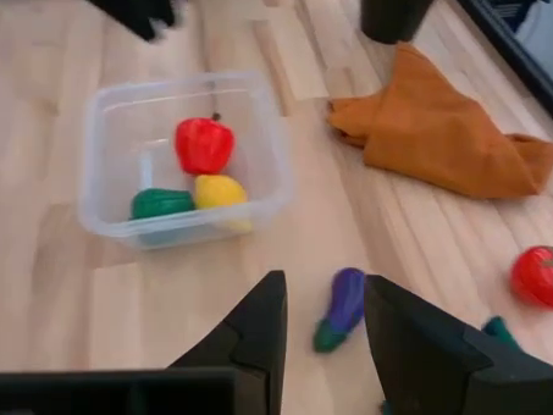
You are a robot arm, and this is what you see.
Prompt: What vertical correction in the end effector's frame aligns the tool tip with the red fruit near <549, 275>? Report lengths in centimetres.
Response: It's 9.1 centimetres down.

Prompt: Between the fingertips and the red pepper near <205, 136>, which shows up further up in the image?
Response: The red pepper near <205, 136> is further up in the image.

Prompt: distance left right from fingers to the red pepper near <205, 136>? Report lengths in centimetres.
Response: Close to 8.4 centimetres to the left.

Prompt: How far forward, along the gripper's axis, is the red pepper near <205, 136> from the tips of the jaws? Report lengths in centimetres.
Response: About 28.0 centimetres.

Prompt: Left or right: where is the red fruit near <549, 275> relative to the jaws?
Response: Hmm, right.

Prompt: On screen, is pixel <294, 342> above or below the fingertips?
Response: In the picture, pixel <294, 342> is below the fingertips.

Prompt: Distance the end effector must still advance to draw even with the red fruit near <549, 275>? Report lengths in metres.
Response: 0.181 metres.

